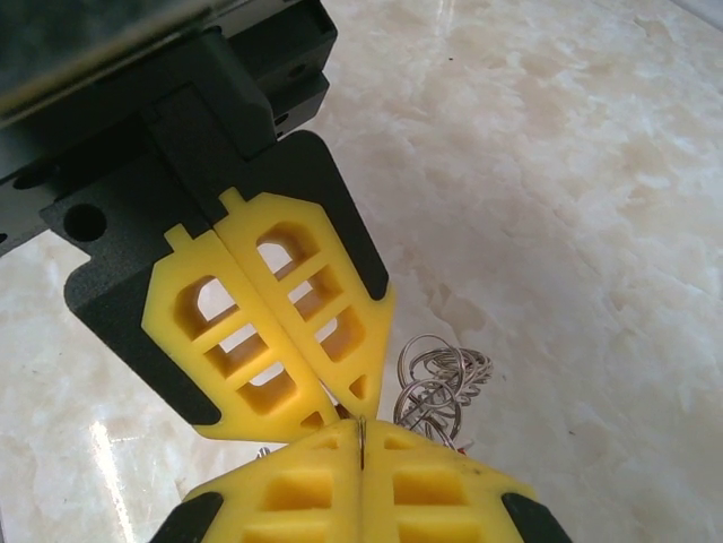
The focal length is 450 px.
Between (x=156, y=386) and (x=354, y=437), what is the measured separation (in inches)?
1.51

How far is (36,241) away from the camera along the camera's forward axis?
314 millimetres

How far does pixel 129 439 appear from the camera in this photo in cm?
25.0

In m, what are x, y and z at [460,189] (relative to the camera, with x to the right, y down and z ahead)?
(0.076, -0.067, 0.343)

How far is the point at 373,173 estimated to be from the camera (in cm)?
35.0

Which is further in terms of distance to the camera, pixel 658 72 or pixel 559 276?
pixel 658 72

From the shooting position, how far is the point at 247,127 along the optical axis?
7.8cm

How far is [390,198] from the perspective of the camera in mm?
338

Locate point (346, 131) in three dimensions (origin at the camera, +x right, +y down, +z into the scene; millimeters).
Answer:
(-13, -121, 372)

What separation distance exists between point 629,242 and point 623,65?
0.695 ft

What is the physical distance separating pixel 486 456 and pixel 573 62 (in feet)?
1.235

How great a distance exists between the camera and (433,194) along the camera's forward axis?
1.117ft

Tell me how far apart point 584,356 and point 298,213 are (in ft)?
0.829

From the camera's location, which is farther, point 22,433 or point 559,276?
point 559,276

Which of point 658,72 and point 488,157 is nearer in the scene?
point 488,157

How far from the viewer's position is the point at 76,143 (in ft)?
0.223

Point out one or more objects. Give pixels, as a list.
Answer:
- keyring (437, 382)

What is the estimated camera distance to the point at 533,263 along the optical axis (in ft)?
1.022
